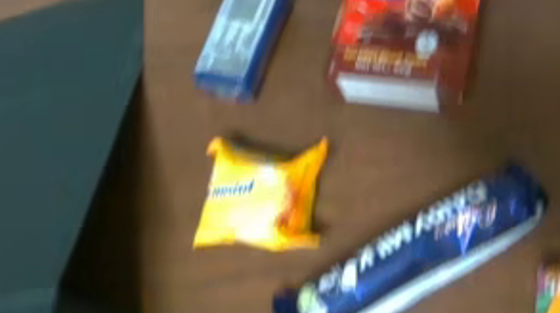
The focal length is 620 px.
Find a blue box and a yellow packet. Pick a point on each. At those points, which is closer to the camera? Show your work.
Blue box: pixel (255, 6), depth ≈ 38.6 cm
Yellow packet: pixel (260, 189), depth ≈ 32.9 cm
Depths: 32.9 < 38.6
Closer to the camera: yellow packet
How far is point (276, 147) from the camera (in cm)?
37.0
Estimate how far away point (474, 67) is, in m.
0.354
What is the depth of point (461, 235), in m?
0.300
